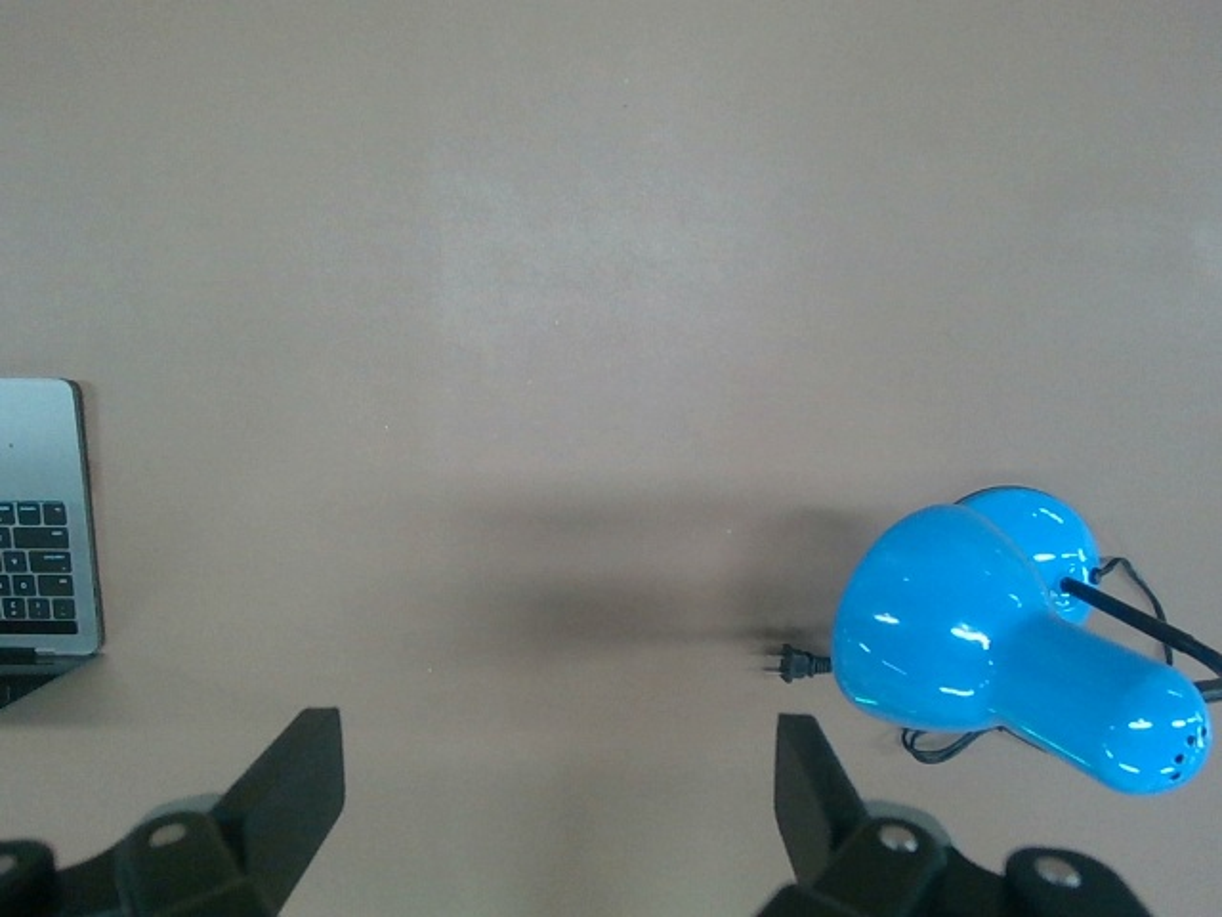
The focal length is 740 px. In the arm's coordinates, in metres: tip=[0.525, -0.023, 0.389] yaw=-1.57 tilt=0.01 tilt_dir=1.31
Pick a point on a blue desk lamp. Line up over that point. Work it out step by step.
Blue desk lamp: pixel (961, 635)
Going straight down, the gripper lands at: (601, 482)
Gap right in the picture ≈ 0.163 m
Gap up in the picture ≈ -0.036 m
Picture right, in the arm's axes = (cos(yaw), sin(yaw)) = (cos(-1.57), sin(-1.57)) = (0.001, -1.000)
Picture up, in the arm's axes = (-sin(yaw), cos(yaw)) = (1.000, 0.001)
Move = gap right × picture right + gap up × picture up = 0.163 × (0.001, -1.000) + (-0.036) × (1.000, 0.001) = (-0.036, -0.163) m
Target = tip + move = (0.525, -0.023) + (-0.036, -0.163) = (0.489, -0.186) m
Length of the move = √((-0.036)² + (-0.163)²) = 0.167 m
Lined up to begin with (within 0.02 m)? 0.167 ≥ 0.02, so no
